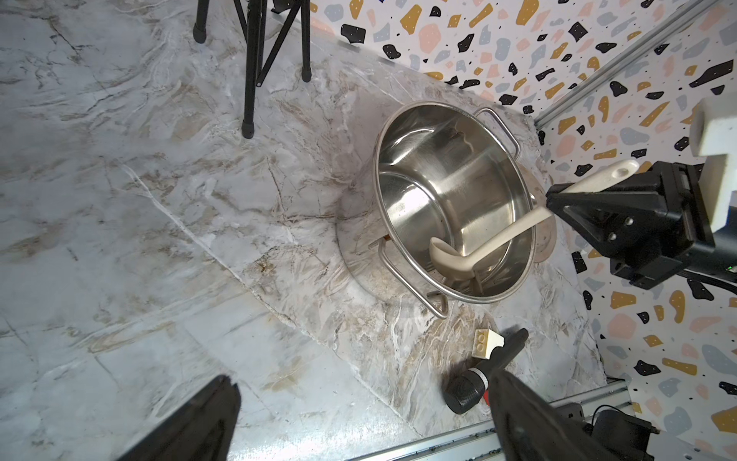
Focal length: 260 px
Operator: Estimate how far from the lens the cream-white ladle-like spoon @ (605,179) is.
(a) 0.233 m
(b) 0.473 m
Robot: (a) 0.233 m
Operator: What direction, left or right, puts the gripper in line with the cream-white ladle-like spoon @ (605,179)?
(a) left
(b) right
Robot: (b) right
Operator: In the end effector frame, what up/down move lines me up with the cream-white ladle-like spoon @ (605,179)?
(a) down: 0.028 m
(b) up: 0.028 m
Robot: (b) up: 0.028 m
